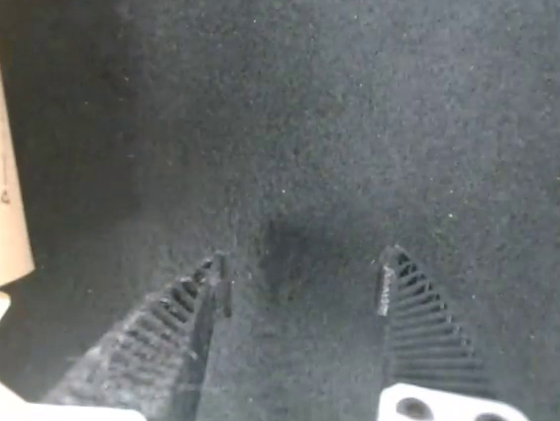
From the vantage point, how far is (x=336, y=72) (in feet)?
0.461

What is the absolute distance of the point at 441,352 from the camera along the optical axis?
0.300ft

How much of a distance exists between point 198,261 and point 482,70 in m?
0.106

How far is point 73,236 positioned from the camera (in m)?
0.142

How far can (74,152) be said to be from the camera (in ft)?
0.460

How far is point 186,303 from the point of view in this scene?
0.107 metres

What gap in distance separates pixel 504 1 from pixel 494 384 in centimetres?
11.5

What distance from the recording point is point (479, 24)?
5.53 inches

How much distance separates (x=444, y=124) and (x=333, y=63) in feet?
0.129

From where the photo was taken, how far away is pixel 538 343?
0.145 m

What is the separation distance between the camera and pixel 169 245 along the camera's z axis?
14.2 centimetres

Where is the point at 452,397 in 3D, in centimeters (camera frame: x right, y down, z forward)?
(2.9, 3.2, 7.8)

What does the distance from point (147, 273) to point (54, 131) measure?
0.175 feet

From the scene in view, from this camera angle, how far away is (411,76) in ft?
0.462

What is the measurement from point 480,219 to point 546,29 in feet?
0.203

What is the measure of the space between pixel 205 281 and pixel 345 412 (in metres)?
0.068

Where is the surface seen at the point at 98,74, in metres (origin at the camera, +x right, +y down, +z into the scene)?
(-0.057, -0.042, 0.139)

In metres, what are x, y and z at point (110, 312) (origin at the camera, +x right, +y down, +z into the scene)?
(-0.054, 0.033, 0.143)
